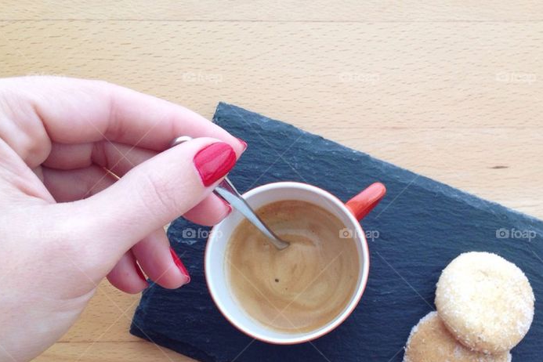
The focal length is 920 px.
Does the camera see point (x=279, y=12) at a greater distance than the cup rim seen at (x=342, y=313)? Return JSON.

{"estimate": true}

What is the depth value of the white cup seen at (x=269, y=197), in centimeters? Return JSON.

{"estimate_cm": 38}

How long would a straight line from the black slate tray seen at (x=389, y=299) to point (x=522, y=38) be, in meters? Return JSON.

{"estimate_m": 0.14}

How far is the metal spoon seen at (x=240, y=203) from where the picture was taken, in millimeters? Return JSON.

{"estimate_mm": 376}

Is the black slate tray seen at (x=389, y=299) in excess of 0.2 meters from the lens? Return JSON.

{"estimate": true}

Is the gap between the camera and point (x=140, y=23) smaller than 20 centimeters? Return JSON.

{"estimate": false}

